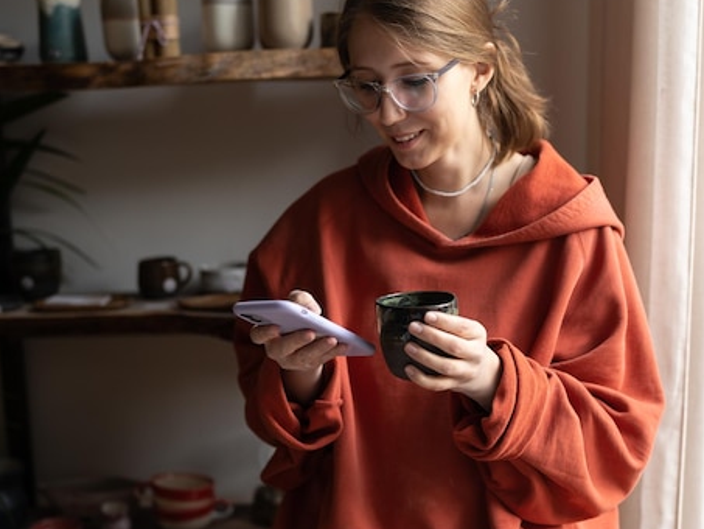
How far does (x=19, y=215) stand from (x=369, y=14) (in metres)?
1.23

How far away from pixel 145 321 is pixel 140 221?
0.34 metres

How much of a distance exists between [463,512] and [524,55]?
105cm

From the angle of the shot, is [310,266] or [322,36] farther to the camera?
[322,36]

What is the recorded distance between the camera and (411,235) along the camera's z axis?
141 cm

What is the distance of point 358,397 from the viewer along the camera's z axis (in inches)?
55.9

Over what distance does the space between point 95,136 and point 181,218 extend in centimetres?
27

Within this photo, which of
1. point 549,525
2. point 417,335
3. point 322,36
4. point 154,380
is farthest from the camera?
point 154,380

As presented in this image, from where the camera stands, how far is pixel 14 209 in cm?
219

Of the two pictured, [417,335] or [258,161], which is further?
[258,161]

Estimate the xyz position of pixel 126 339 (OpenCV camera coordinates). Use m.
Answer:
(-0.53, 0.18, 2.23)

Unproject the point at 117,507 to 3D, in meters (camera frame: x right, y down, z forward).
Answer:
(-0.51, 0.53, 2.05)

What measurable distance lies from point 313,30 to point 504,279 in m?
0.77

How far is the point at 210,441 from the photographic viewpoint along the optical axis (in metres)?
2.24

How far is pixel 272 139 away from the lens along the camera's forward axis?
82.8 inches

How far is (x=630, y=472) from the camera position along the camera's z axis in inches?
51.3

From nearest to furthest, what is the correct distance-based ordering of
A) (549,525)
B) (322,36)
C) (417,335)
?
1. (417,335)
2. (549,525)
3. (322,36)

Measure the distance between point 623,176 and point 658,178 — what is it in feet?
0.57

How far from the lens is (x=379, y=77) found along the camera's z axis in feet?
4.21

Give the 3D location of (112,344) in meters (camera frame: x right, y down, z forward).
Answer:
(-0.57, 0.19, 2.23)

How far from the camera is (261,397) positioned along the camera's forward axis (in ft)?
4.52

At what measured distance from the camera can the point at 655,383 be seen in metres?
1.34

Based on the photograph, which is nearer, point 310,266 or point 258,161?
point 310,266
